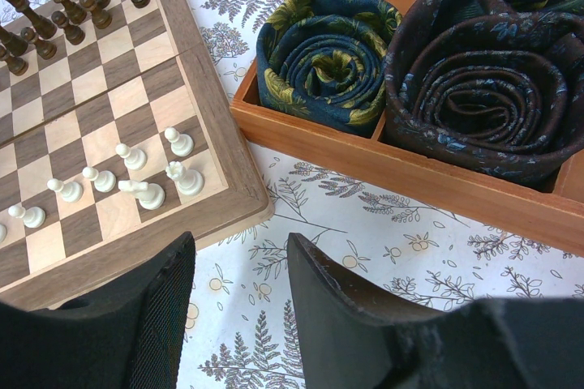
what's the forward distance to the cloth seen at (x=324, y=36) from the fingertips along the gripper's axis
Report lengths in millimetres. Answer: 140 millimetres
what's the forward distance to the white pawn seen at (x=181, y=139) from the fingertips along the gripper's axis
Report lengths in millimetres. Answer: 102 millimetres
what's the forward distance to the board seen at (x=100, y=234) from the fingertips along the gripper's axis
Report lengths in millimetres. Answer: 54 millimetres
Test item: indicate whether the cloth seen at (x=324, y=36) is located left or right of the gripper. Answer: right
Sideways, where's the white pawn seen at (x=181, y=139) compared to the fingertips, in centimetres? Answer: 4.2 centimetres to the left
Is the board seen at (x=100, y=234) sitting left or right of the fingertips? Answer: left
